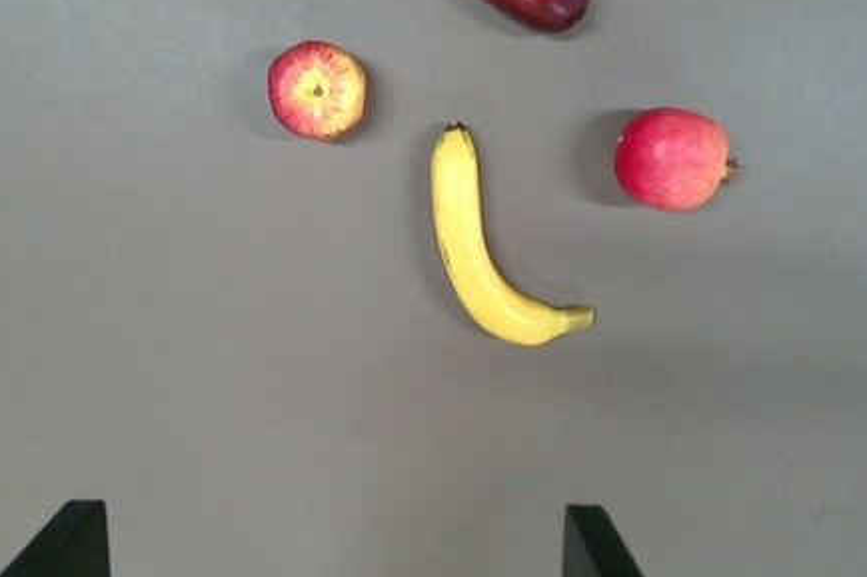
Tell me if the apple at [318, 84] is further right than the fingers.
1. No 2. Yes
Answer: 1.
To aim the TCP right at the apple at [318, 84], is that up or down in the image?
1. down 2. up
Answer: 2.
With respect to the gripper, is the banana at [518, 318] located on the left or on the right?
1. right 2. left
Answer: 1.
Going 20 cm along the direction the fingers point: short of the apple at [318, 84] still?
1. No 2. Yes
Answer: 2.
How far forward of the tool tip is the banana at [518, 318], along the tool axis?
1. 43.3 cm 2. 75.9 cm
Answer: 1.
